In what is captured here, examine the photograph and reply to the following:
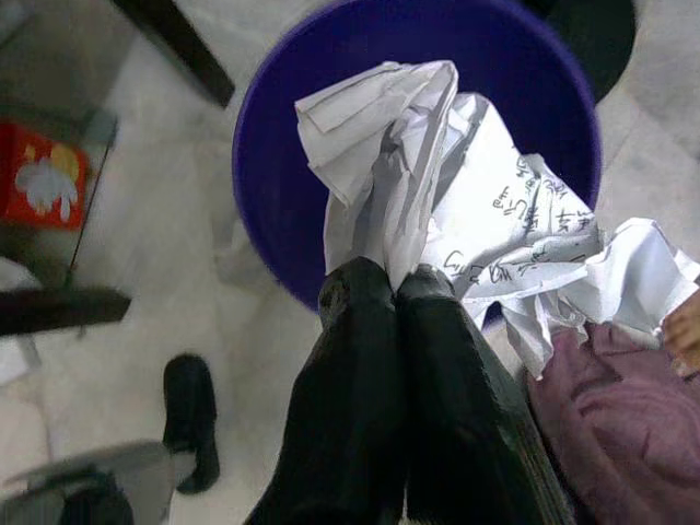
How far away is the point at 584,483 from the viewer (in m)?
0.433

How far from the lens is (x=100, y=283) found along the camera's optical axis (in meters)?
0.623

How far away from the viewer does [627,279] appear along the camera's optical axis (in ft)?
0.414

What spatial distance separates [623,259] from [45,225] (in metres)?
0.633

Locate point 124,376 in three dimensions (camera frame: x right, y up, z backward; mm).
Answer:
(-316, -164, -624)

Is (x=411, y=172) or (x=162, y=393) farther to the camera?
(x=162, y=393)

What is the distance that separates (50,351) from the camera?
0.630 metres

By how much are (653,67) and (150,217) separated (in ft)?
2.383

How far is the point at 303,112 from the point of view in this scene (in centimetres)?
13.1

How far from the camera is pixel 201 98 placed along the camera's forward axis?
62.0 centimetres

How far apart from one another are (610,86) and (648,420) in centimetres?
42.8

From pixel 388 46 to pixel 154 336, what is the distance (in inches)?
19.20

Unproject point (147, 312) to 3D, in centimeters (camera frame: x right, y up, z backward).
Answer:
(-28.2, -7.3, -62.1)

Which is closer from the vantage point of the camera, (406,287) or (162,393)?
(406,287)

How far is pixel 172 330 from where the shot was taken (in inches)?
24.39

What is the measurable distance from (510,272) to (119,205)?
625mm

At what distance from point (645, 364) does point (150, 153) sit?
0.702 metres

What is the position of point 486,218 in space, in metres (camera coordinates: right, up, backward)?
(0.041, 0.013, -0.133)

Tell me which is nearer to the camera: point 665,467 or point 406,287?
point 406,287

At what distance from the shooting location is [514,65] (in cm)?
34.7

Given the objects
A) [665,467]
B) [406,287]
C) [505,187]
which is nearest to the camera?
[406,287]

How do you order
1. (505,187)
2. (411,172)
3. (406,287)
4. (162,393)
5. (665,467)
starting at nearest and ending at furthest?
(406,287)
(411,172)
(505,187)
(665,467)
(162,393)

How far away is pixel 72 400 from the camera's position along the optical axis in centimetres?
63.0
